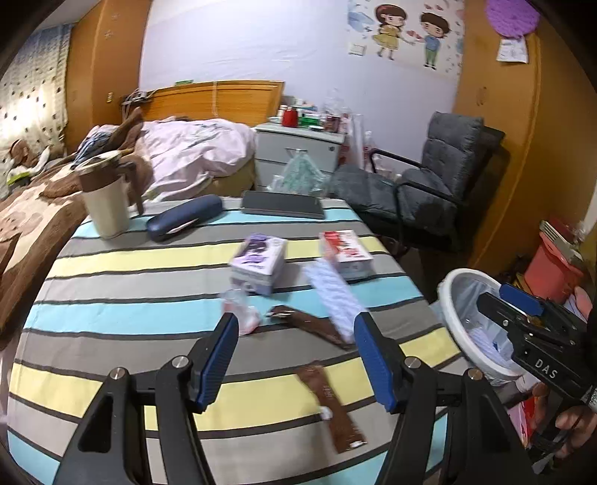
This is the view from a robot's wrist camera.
Query: Is it the surface at column 485, row 200 or the surface at column 397, row 162 that's farther from the camera? Tell me briefly.
Result: The surface at column 397, row 162 is more distant.
Query: Is it the surface at column 387, row 445 or the surface at column 214, row 109 that's farther from the camera? Tell me briefly.
Result: The surface at column 214, row 109 is more distant.
Query: Is it the surface at column 299, row 132 or the surface at column 157, row 308 that's farther from the camera? Tell me briefly.
Result: The surface at column 299, row 132 is more distant.
Query: How far is the surface at column 299, row 132 to the surface at column 157, row 308 in cm? Tell me briefly.
Result: Looks like 91.6 cm.
Query: The surface at column 485, row 200 to the surface at column 387, row 445, how far in cm? Tell me briefly.
Result: Looks like 86.9 cm.
